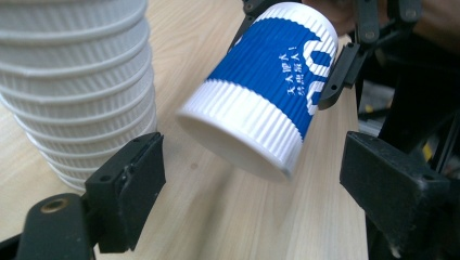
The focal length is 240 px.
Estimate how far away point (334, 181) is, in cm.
21.8
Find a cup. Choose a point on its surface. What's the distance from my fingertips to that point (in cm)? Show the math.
Where the fingertips would meet: at (250, 145), depth ≈ 11.4 cm
Cup: at (244, 115), depth ≈ 10.7 cm
Forward = object depth − fingertip depth = 10.7 − 11.4 = -0.7 cm
Right of the fingertips ≈ -0.3 cm
Down from the fingertips ≈ -1.4 cm
Straight-line distance = √(forward² + right² + down²) = √((-0.7)² + (-0.3)² + (-1.4)²) = 1.6 cm
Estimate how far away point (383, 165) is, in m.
0.070
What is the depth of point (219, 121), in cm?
10.5
